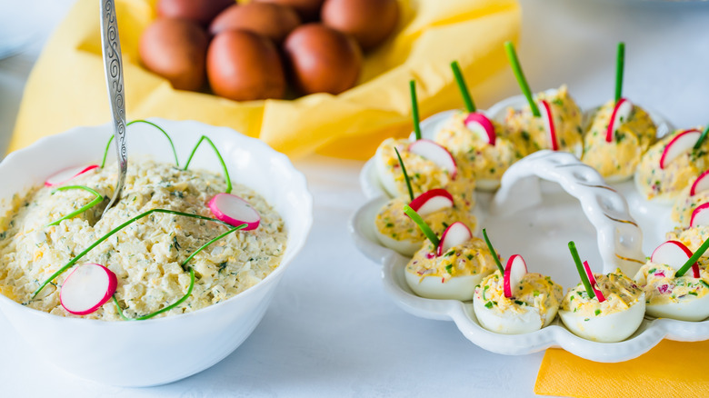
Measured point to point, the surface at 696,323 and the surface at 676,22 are 0.38 meters apart.
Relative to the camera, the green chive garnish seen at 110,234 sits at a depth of 0.52 meters.
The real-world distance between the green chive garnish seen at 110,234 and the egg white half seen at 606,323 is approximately 0.24 meters.
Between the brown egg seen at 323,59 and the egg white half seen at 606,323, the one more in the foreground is the egg white half.
